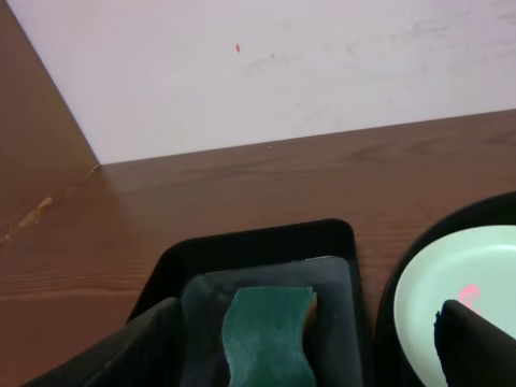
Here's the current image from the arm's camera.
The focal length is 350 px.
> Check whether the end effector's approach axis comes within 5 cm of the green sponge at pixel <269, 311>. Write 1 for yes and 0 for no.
0
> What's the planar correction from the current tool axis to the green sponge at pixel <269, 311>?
left by 3.1 cm, down by 12.6 cm
